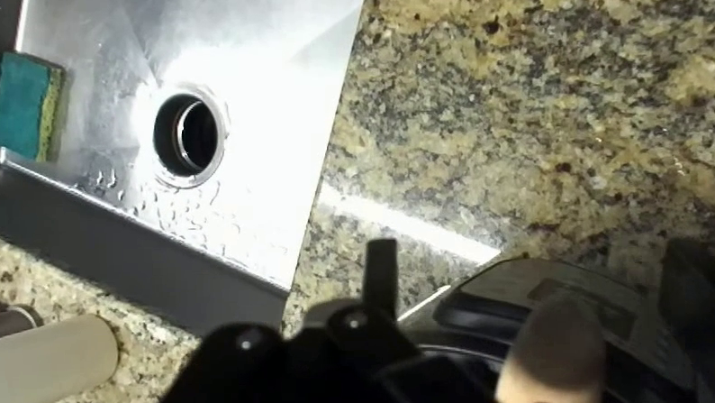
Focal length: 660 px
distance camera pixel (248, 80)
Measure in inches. 27.4
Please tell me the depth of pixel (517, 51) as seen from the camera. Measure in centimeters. 41.6
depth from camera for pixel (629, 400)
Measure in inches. 8.8
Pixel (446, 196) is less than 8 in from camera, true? no
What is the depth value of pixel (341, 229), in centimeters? 48.3
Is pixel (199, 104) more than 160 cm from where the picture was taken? no
